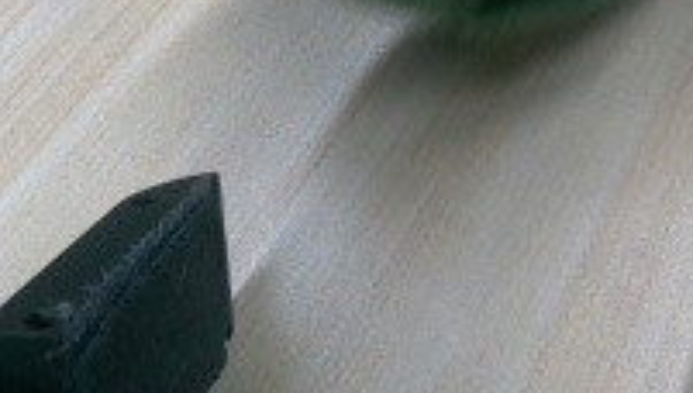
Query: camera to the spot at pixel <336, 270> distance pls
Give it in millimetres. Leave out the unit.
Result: 109
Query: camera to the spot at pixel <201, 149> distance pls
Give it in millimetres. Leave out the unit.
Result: 120
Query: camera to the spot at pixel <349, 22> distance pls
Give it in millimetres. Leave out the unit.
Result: 128
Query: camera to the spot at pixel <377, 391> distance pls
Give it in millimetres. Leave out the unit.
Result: 100
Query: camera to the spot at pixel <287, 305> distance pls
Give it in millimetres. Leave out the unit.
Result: 107
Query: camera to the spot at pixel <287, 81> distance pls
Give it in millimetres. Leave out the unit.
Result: 125
